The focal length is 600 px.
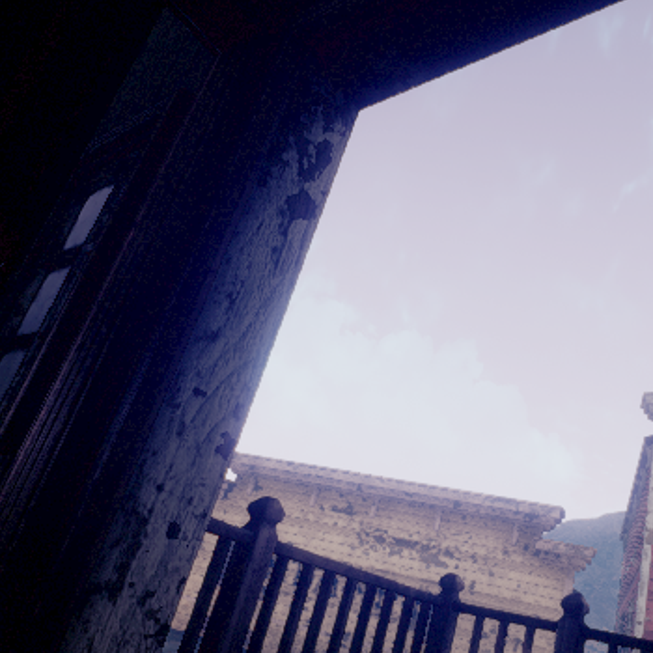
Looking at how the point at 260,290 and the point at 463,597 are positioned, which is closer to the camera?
the point at 260,290

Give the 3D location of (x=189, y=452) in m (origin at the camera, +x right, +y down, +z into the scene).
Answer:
(-0.35, 0.34, 1.64)

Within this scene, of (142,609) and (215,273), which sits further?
(215,273)

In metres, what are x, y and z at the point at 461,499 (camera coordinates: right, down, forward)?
(3.21, 4.12, 13.56)

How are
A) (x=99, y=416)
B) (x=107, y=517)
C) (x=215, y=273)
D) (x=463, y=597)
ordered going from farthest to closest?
(x=463, y=597), (x=215, y=273), (x=99, y=416), (x=107, y=517)

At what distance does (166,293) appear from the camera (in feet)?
5.78

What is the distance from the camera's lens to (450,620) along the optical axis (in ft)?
13.2

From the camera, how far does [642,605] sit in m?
11.2

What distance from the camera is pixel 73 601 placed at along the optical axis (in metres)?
1.38

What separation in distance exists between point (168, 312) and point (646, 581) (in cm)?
1331

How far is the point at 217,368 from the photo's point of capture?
1733mm

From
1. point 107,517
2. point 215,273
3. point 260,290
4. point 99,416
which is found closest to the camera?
point 107,517

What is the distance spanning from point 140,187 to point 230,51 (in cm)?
59

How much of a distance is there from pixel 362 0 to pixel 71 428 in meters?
1.46

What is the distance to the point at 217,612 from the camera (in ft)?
9.47

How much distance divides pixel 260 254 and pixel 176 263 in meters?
0.24

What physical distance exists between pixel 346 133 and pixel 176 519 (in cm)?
141

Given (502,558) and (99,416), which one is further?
(502,558)

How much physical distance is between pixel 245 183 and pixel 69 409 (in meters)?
0.78

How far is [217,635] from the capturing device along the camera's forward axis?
281 centimetres

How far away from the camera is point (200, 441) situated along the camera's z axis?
1.67 meters

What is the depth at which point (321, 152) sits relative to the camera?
2.13m

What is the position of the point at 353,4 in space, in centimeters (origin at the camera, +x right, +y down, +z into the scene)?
(10, -95, 196)
